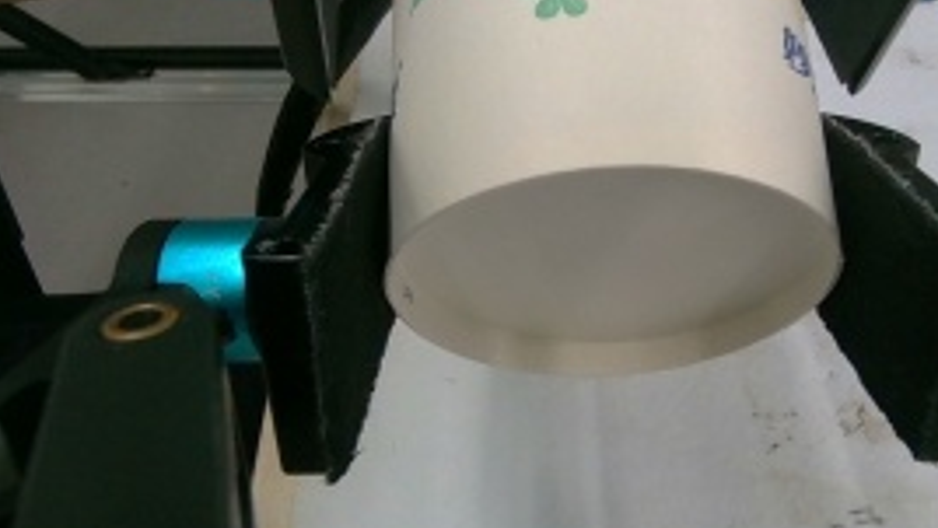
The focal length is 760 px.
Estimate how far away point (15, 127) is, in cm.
132.6
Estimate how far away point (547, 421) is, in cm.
23.7
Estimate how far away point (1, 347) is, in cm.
40.8
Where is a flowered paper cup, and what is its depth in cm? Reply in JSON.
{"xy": [617, 225], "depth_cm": 8.1}
